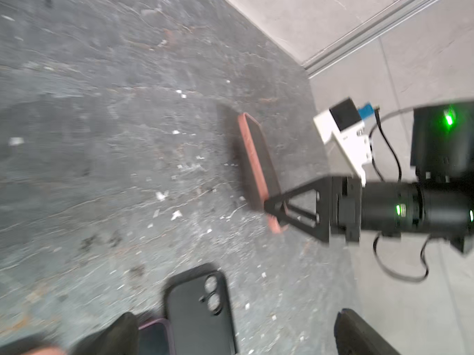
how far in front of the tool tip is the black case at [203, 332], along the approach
88 mm
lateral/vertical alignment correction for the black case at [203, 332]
left 35 mm and down 130 mm
